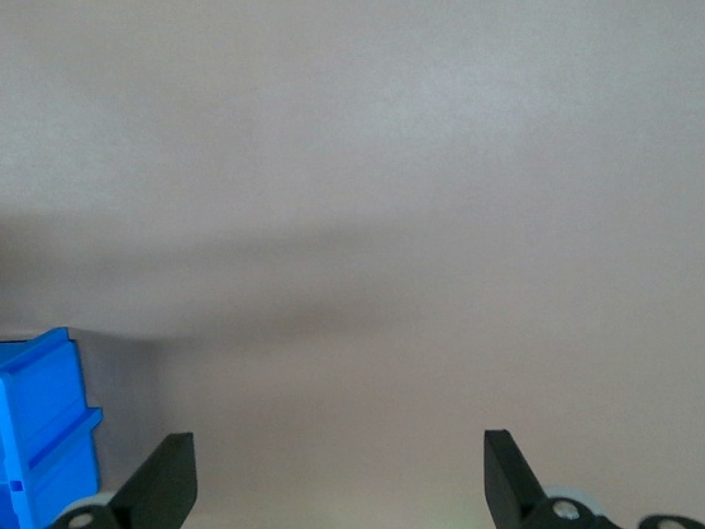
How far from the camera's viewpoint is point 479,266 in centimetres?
60.2

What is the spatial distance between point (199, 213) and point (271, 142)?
126mm

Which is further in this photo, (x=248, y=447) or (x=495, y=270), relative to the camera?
(x=248, y=447)

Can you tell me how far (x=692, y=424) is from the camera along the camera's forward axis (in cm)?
63.1

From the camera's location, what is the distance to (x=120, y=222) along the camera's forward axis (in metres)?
0.62

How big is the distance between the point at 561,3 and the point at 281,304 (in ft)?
1.57

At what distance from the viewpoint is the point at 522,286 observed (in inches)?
23.78

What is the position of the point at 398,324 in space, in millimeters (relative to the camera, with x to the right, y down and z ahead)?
(59, 77, 626)

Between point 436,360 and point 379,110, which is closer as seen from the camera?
point 379,110

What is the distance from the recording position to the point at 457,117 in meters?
0.56

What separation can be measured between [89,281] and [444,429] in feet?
1.66

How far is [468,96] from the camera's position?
0.56 metres

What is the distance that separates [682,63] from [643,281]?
0.26m

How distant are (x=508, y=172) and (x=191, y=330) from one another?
446 millimetres

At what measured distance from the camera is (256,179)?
23.44 inches

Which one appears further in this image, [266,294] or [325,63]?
[266,294]

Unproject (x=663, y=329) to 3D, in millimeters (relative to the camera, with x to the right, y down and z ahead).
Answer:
(397, 83, 604)

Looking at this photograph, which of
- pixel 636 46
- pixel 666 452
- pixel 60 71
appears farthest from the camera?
pixel 666 452

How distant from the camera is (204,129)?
1.921 ft

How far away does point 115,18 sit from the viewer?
22.18 inches

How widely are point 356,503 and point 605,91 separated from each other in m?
0.62

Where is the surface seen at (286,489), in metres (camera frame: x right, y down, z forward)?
(-0.092, 0.317, 0.695)

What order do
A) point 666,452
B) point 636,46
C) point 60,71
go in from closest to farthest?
point 636,46, point 60,71, point 666,452
